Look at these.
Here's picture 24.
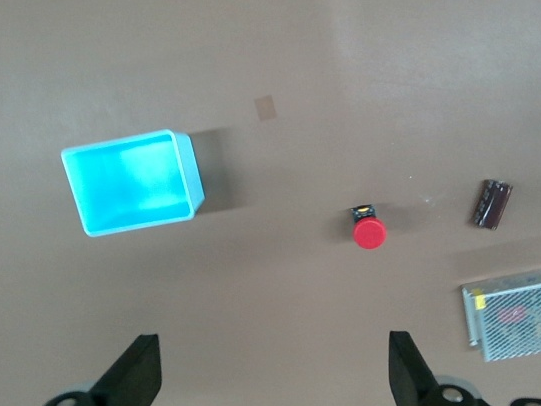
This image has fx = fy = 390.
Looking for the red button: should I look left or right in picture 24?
right
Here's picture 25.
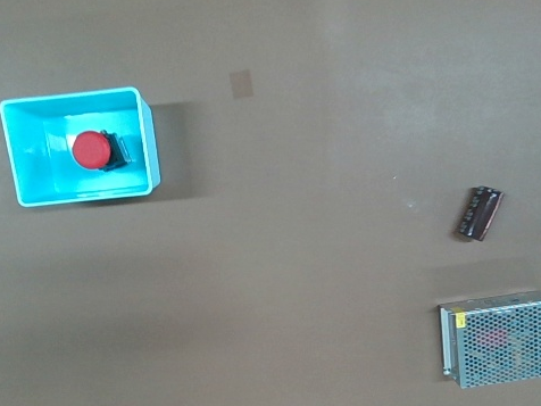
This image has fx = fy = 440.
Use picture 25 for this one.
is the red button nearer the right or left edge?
left
